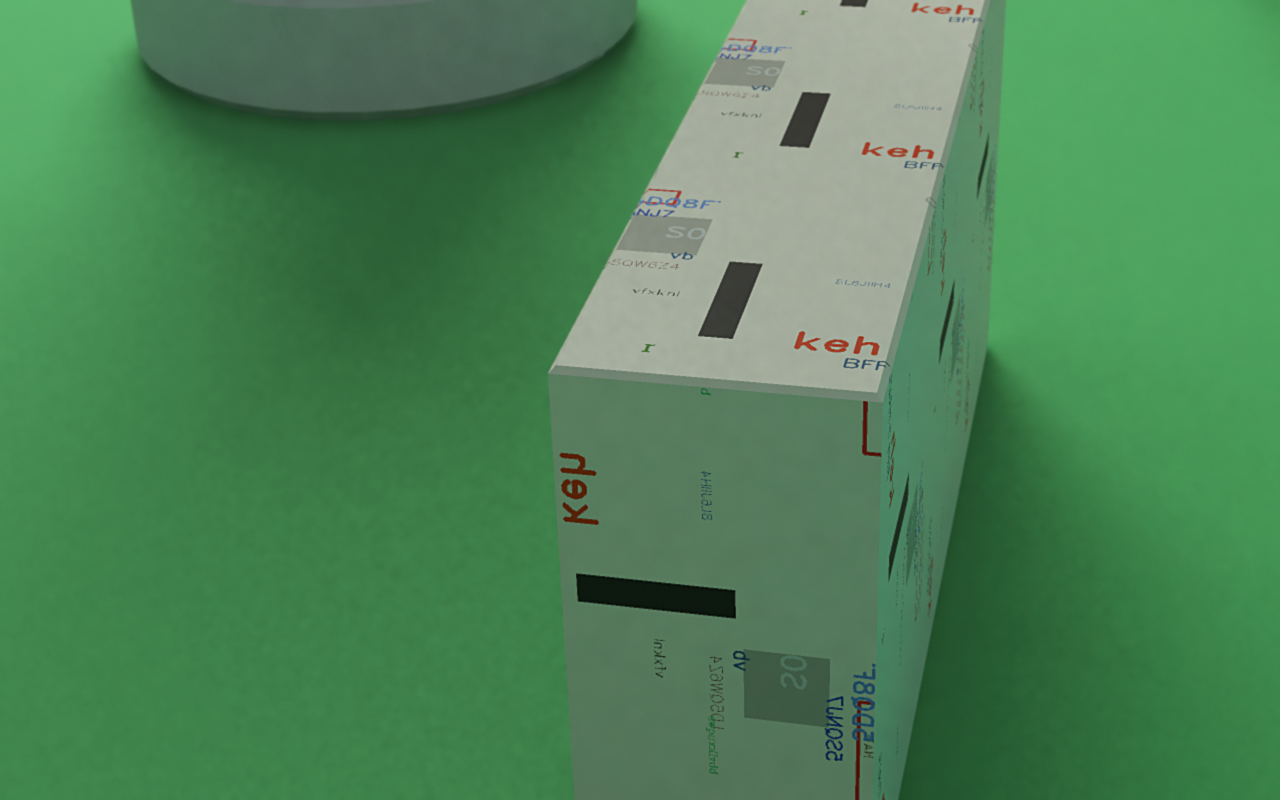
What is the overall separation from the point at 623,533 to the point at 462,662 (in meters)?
0.09

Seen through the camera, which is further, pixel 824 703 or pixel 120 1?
pixel 120 1

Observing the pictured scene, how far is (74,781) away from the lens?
0.33m

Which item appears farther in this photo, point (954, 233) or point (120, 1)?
point (120, 1)

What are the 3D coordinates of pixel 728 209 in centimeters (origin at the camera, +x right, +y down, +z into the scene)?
(1.2, -2.6, 29.8)

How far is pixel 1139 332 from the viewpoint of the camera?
0.44m

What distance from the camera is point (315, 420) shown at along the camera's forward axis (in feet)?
1.39

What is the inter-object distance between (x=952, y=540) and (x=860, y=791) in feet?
0.34

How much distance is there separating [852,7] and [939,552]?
9.0cm

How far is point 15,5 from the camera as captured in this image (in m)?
0.63

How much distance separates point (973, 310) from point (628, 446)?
14.1 cm

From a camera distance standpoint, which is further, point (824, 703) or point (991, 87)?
point (991, 87)

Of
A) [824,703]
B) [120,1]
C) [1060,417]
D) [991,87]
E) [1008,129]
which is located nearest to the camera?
[824,703]

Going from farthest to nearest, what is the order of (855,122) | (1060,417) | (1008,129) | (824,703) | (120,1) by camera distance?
(120,1) → (1008,129) → (1060,417) → (855,122) → (824,703)

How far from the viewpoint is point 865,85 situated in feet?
1.09

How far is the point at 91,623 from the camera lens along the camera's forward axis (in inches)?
14.54

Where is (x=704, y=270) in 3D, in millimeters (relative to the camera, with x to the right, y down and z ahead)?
(8, -17, 283)

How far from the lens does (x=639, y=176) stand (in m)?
0.52

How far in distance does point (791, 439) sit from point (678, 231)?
0.146 feet

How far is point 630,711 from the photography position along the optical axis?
286mm

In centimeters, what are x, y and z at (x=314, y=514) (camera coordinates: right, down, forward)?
(-5.8, 2.1, 39.6)

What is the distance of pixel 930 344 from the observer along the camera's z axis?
1.017 feet

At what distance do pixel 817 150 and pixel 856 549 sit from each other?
0.07m
